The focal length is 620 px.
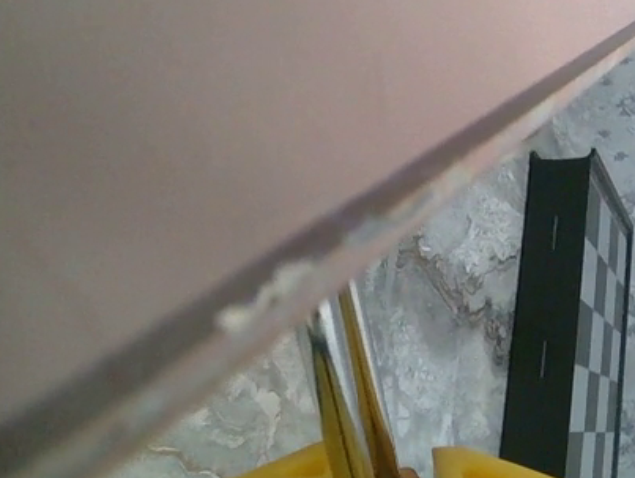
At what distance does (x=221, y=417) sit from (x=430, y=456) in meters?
0.144

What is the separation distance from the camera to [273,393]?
0.194 meters

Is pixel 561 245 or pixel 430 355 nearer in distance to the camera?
pixel 430 355

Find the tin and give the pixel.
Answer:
(194, 101)

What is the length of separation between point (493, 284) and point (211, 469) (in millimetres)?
224

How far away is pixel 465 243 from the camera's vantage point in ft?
1.038

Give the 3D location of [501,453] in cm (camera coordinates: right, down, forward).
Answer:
(11.2, 13.0, 36.3)

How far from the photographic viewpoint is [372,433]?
0.237ft

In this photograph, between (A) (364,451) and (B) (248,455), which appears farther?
(B) (248,455)

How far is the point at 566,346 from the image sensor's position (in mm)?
356

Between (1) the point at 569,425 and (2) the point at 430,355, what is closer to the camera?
(2) the point at 430,355

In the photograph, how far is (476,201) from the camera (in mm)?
328

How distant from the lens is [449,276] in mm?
302

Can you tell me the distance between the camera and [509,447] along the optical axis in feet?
1.182

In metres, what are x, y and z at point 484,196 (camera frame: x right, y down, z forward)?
(0.093, -0.024, 0.337)

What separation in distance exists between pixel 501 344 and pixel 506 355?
0.42 inches

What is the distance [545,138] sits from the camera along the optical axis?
17.26 inches
